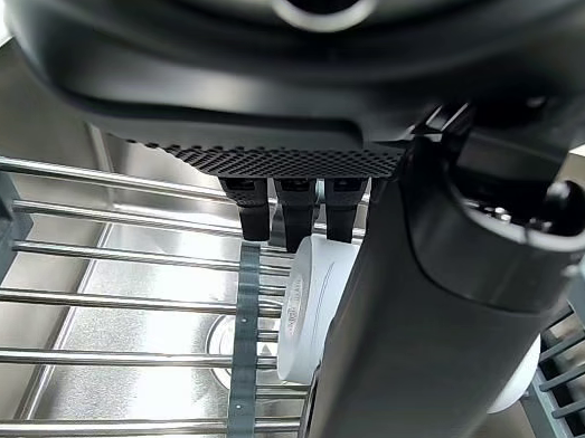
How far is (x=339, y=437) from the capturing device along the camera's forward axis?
0.086 meters

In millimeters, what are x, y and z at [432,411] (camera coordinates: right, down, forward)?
(32, 44, 72)

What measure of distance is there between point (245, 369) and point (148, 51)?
6.25 inches

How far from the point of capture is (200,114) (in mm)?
63

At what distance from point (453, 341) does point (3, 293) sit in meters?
0.218

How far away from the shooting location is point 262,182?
0.132 meters

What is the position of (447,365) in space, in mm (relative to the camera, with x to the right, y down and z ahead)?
(32, 30, 65)

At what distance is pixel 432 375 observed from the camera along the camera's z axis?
67 millimetres

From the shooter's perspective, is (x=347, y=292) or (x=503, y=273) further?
(x=347, y=292)

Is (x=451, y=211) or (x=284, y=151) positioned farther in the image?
(x=284, y=151)

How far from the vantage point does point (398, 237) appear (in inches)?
2.35

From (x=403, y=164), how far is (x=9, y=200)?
0.221 meters

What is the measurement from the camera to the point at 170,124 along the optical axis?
0.066 metres

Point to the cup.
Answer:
(298,307)

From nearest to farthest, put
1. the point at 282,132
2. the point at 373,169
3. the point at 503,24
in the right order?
the point at 503,24 < the point at 282,132 < the point at 373,169

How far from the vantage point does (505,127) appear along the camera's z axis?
0.052 meters

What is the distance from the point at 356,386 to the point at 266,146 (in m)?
0.058

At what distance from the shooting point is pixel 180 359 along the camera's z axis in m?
0.185
